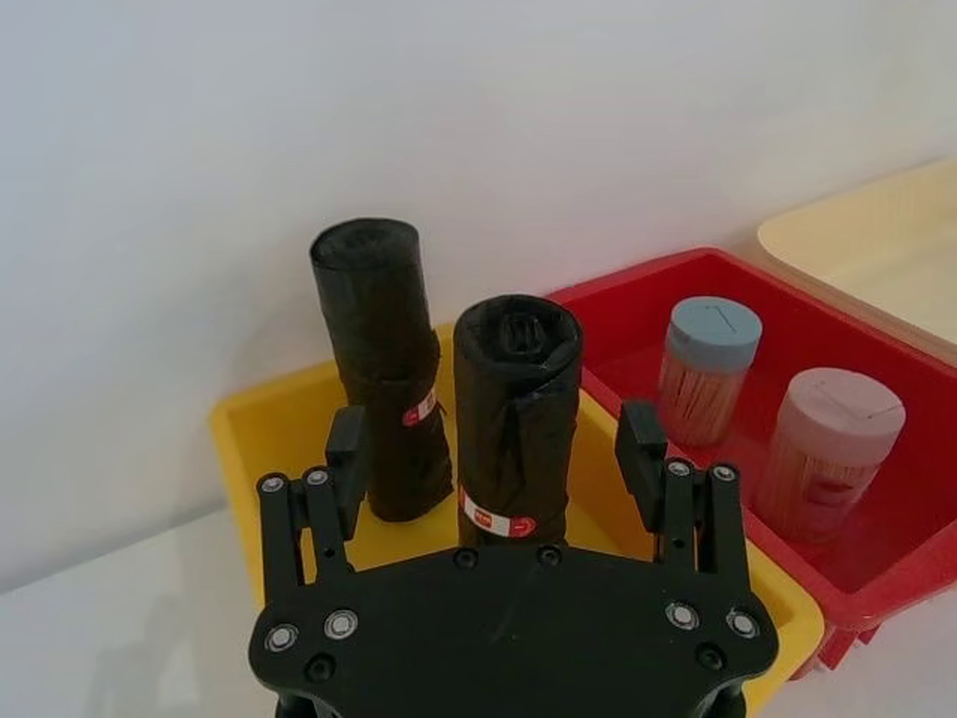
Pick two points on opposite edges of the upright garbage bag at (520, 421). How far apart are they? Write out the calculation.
Physical size ≈ 4.1 cm
Endpoints: (456, 421), (576, 421)
Size in pixels = 576 - 456 = 120 px
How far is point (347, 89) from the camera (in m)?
0.261
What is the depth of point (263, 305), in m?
0.294
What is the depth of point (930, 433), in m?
0.324
